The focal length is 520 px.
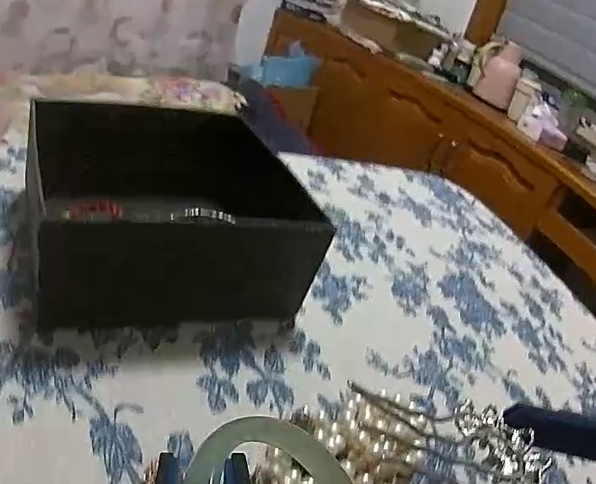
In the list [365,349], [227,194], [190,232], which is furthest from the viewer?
[227,194]

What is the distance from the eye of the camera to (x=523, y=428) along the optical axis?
0.625 ft

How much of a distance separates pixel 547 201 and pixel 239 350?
1.315 meters

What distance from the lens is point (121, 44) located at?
1.976 meters

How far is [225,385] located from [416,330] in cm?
13.1

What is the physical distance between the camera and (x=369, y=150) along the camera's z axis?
184.8 centimetres

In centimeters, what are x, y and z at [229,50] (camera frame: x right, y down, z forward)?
(-27.3, -87.1, 222.3)

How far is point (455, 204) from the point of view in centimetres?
49.8

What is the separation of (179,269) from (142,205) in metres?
0.107

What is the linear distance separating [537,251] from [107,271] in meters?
1.445

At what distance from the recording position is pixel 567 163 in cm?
141.2

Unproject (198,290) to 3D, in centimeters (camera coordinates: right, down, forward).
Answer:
(-4.3, 2.1, 22.1)

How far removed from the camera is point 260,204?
28.9 cm

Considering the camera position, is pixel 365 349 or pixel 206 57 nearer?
pixel 365 349

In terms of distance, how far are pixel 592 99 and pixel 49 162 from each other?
188.0 centimetres

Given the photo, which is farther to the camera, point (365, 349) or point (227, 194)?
point (227, 194)

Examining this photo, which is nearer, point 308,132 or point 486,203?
point 486,203

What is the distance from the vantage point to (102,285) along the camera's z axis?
19.5 centimetres

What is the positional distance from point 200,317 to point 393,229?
205mm

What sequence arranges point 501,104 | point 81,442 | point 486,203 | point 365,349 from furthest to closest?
point 501,104, point 486,203, point 365,349, point 81,442

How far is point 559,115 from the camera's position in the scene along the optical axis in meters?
1.586

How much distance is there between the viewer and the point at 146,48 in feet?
6.699

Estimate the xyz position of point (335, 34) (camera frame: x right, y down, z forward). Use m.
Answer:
(0.177, -0.837, 1.968)
